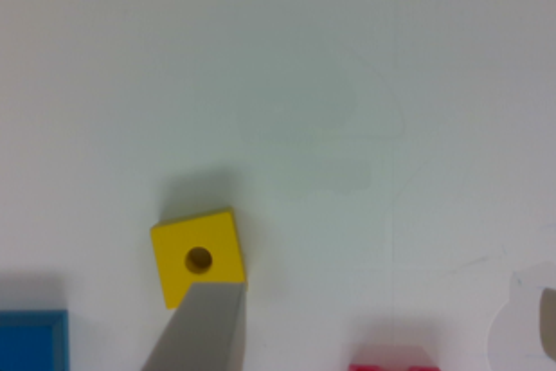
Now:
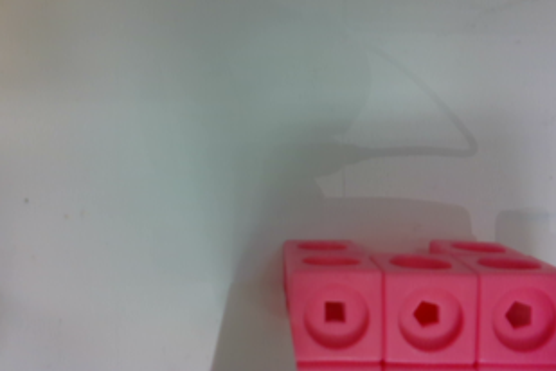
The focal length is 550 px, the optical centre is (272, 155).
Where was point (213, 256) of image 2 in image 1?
out of view
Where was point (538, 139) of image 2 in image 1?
[472, 327]
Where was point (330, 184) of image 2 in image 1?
[379, 345]
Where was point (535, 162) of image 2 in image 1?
[471, 337]
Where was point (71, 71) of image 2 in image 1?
[272, 297]
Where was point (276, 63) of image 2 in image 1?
[356, 294]
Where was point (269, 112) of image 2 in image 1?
[353, 314]
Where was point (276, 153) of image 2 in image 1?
[356, 332]
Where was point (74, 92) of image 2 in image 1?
[273, 306]
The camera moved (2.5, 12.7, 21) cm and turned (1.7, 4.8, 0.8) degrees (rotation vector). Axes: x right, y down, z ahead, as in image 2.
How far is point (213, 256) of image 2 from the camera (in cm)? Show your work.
Match in image 1: out of view, so can't triangulate
Estimated depth ≈ 15.2 cm
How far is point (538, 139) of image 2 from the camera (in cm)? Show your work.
Match in image 1: (472, 327)
Lens distortion: small
Corrected for the turn = (472, 327) rotated by (-1.7, -4.8, -0.8) degrees = (425, 338)
Shift in y = 338 - 139 = 199 px
Pixels from centre = 338 - 155 = 183 px
Depth = (focal length * move down - pixels from centre * move ahead) / shift = (550 * 12.7 - 183 * 21) / 199 = (6985 - 3843) / 199 = 3142 / 199 = 15.8 cm
